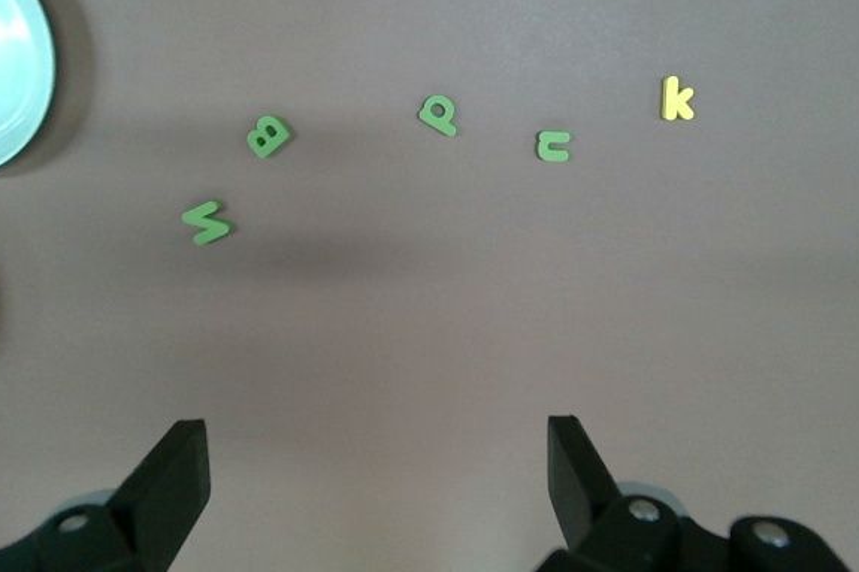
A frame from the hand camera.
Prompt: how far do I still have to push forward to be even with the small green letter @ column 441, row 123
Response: Estimated 302mm.

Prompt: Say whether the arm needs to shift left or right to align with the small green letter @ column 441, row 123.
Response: Going by the photo, right.

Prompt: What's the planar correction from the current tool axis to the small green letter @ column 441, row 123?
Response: Go 33mm right and 98mm up.

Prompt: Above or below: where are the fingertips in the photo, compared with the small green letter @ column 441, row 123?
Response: In the photo, the fingertips are below the small green letter @ column 441, row 123.

